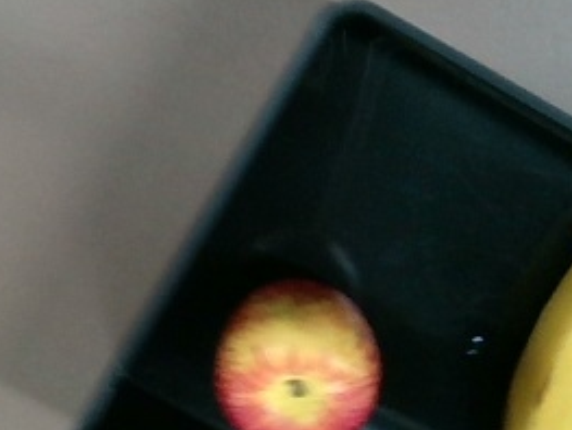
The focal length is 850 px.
Along the viewing direction, how far away is the surface at x=362, y=161, in cm? Answer: 40.4cm
Any box in view? Answer: yes
Give the pixel coordinates of the apple. Not visible? Then just say "can't see it". Answer: x=296, y=370
What's the camera's distance to the surface at x=72, y=220, in cm? Answer: 41.4cm
